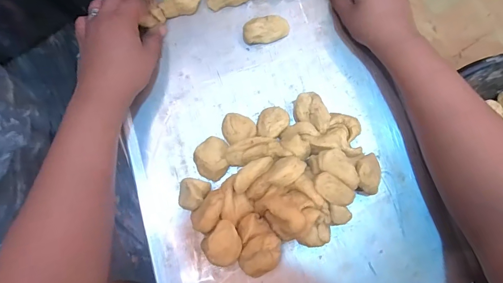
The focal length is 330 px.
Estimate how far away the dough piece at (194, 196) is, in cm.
34.4
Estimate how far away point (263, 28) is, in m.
0.38
